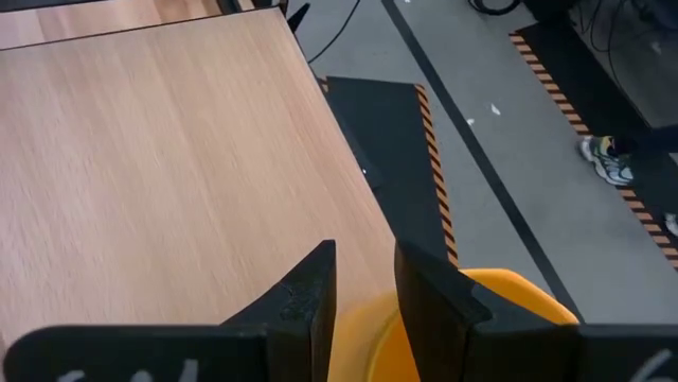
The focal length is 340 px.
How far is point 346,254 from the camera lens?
0.670 ft

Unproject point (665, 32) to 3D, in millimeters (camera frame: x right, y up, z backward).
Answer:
(2168, 1056, -2248)

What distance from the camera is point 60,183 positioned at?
0.18 m

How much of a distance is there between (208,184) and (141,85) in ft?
0.24

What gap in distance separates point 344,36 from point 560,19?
1.41m

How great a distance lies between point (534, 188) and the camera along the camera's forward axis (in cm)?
156.2

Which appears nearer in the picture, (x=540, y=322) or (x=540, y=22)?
(x=540, y=322)

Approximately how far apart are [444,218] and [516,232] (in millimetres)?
343

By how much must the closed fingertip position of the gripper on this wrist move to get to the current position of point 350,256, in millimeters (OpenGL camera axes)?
(-2, -19, -95)

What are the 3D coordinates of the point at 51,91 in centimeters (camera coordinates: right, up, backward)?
(-15.9, 5.7, -19.0)

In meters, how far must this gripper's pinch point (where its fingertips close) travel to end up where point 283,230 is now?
0.10

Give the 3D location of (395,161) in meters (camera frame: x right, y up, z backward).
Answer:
(0.245, 0.129, -1.418)

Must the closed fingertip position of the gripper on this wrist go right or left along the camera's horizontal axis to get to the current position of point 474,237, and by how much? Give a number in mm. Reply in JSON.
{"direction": "right", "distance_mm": 552}

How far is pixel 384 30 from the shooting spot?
1671mm

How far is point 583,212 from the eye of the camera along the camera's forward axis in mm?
1586

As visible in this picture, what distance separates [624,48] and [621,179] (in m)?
0.97

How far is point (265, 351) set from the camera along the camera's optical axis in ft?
0.12

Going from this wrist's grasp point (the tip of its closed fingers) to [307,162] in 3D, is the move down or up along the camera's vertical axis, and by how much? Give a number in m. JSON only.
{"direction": "up", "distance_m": 0.038}

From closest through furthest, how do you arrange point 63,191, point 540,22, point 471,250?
point 63,191
point 471,250
point 540,22

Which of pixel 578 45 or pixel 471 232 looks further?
pixel 578 45

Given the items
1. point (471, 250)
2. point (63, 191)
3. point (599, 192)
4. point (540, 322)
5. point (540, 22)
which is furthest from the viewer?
point (540, 22)

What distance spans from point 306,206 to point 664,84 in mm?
2816

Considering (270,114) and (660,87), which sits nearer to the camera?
(270,114)

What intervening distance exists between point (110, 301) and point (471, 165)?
5.038 ft

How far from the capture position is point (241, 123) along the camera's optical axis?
21.3cm

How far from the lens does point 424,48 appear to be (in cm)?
169.3

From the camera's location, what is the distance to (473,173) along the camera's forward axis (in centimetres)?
150.2
